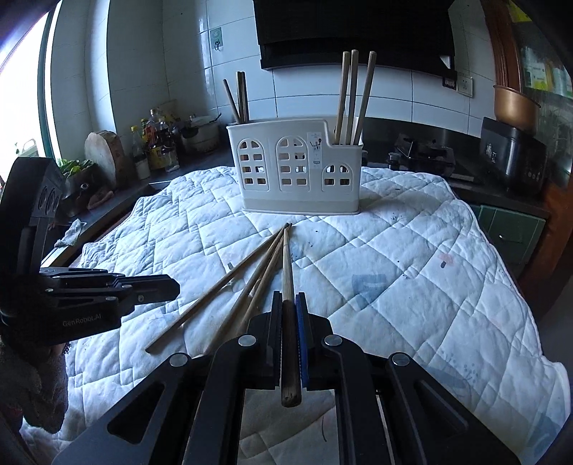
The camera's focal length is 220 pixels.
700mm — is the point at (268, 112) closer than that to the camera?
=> No.
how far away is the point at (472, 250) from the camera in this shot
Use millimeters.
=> Around 224mm.
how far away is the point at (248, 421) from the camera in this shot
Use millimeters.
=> Around 116mm.
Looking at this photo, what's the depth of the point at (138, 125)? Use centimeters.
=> Around 80.9cm.
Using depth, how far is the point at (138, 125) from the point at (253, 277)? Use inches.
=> Around 43.8in.
